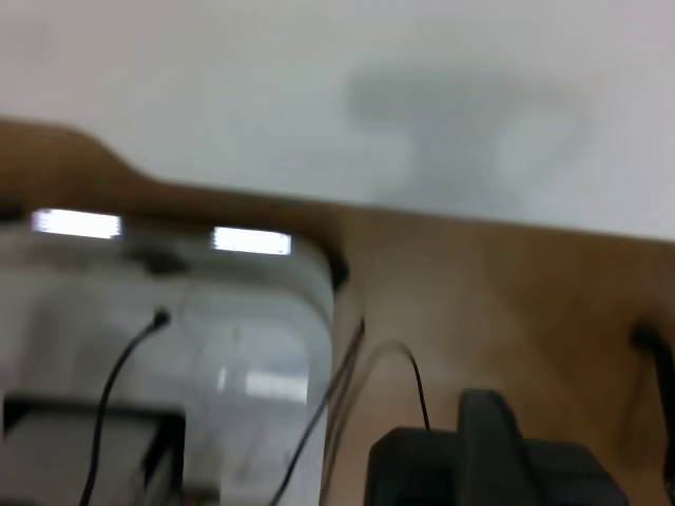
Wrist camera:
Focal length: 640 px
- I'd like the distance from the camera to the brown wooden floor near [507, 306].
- Along the camera's viewing axis, the brown wooden floor near [507, 306] is 1.118 meters out.
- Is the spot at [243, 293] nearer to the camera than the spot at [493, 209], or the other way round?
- The spot at [493, 209] and the spot at [243, 293] differ in depth, and the closer of them is the spot at [493, 209].
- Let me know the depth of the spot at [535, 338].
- The z-distance from the camera to the spot at [535, 338] is 1.134 meters.
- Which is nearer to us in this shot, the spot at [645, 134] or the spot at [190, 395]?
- Of the spot at [645, 134] and the spot at [190, 395], the shallower in depth is the spot at [645, 134].
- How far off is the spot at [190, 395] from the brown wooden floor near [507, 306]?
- distance from the brown wooden floor near [507, 306] to the spot at [190, 395] is roughly 0.595 meters
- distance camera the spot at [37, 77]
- Seen from the camera, the spot at [37, 77] lies at a depth of 0.377 meters.
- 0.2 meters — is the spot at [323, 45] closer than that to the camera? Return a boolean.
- False
